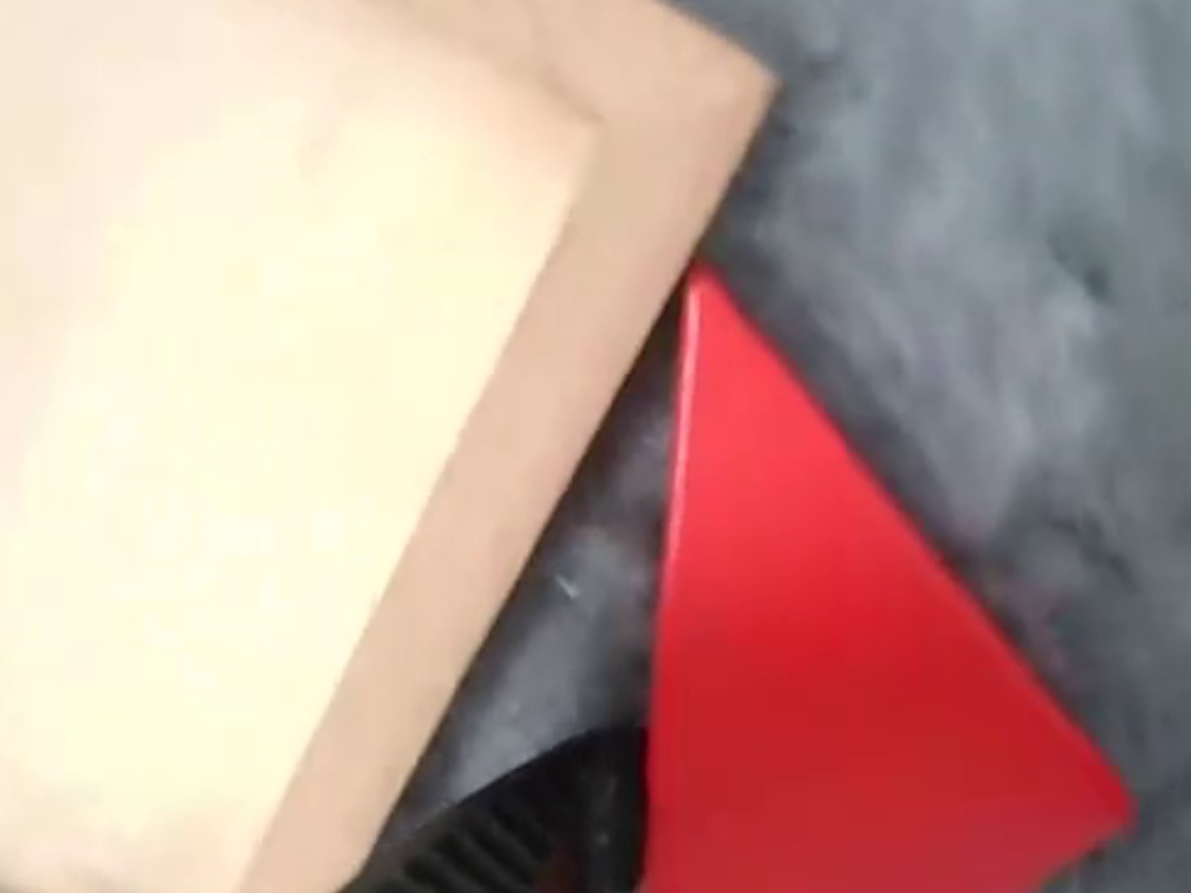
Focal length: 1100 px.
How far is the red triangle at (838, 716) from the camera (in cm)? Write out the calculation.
True size ≈ 4.2 cm
Endpoints: (652, 703), (1081, 734)
Size in the image = √((1081 − 652)² + (734 − 703)²) = 430 px
Depth = focal length × true size / size in the image = 1100 × 4.2 / 430 = 10.7 cm
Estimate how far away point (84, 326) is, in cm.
10.0
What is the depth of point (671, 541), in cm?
10.1
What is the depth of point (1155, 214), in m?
0.096
